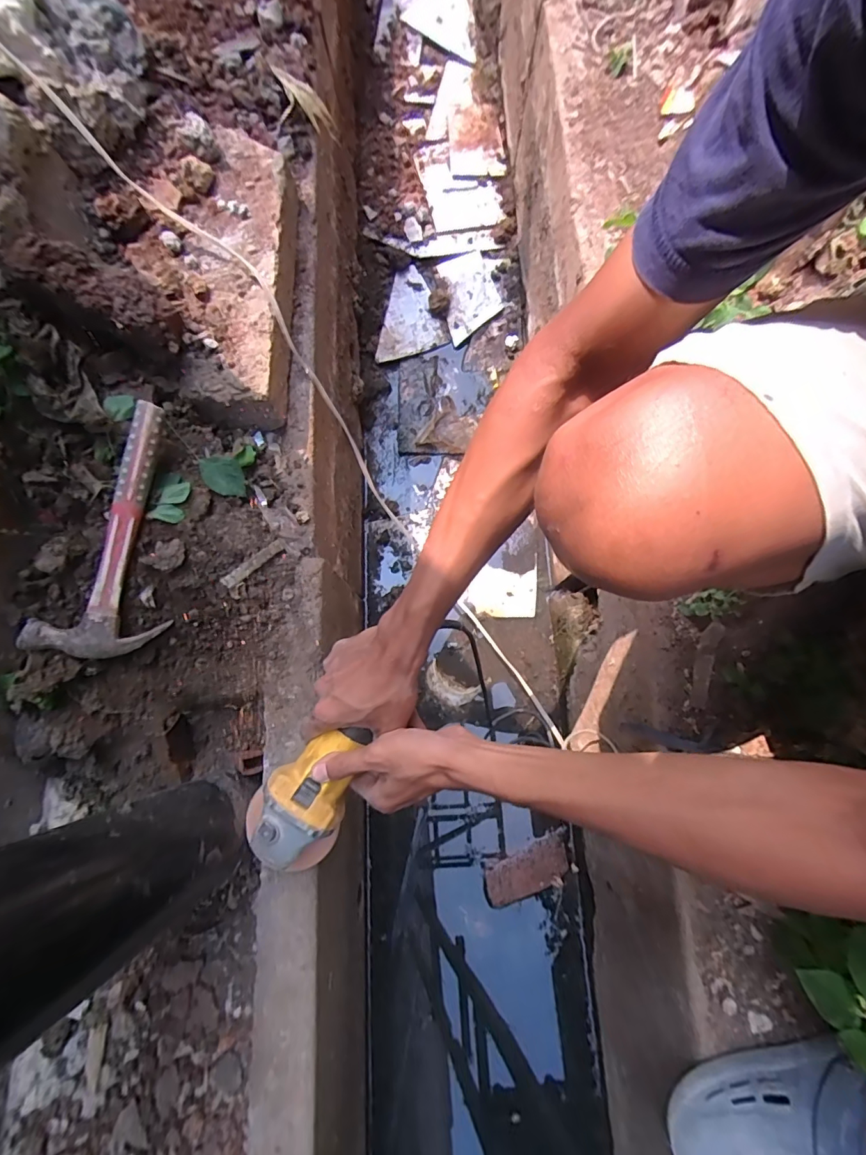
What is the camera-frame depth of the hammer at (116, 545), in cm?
49.5
